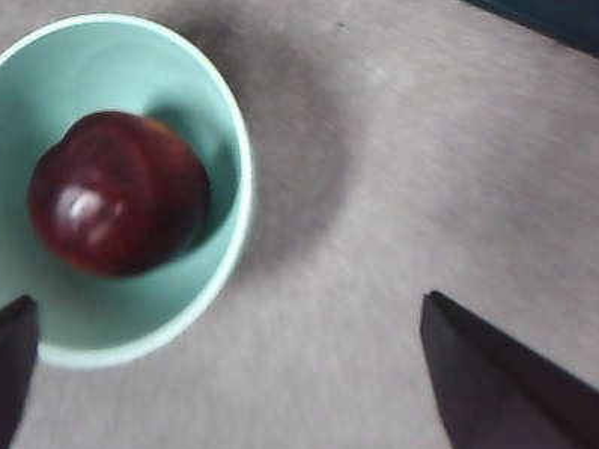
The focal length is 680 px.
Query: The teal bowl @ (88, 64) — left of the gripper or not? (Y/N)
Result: Y
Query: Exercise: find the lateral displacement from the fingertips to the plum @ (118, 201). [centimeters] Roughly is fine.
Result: left: 4 cm
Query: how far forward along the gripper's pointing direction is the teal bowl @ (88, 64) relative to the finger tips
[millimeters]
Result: 158 mm
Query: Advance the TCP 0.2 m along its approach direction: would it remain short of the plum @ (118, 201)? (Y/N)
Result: N
